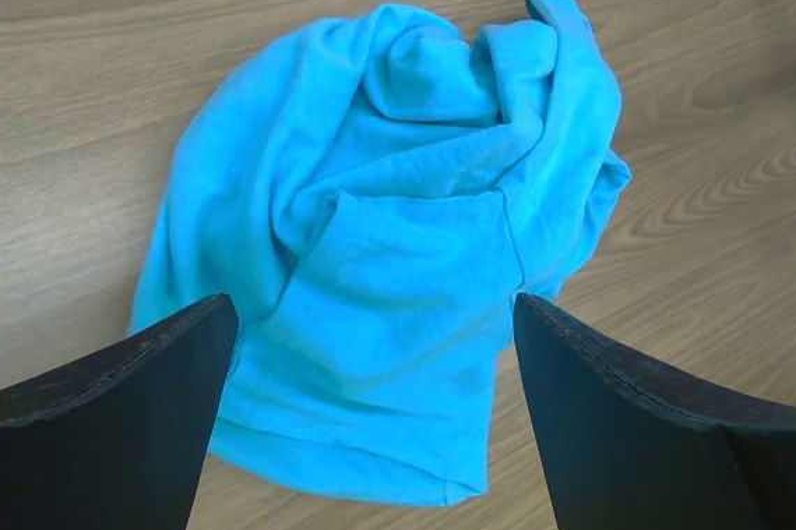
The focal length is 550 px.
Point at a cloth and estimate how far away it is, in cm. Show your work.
Pixel: (386, 176)
Edge pixels: (261, 474), (460, 36)
Apparent size = sqrt((460 - 261)**2 + (474 - 36)**2) = 481 px
Physical size ~ 21.5 cm
Distance from the camera = focal length * physical size / apparent size = 550 * 21.5 / 481 = 24.6 cm
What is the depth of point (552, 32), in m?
0.24
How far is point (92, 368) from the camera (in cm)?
9.2
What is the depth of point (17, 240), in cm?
23.4
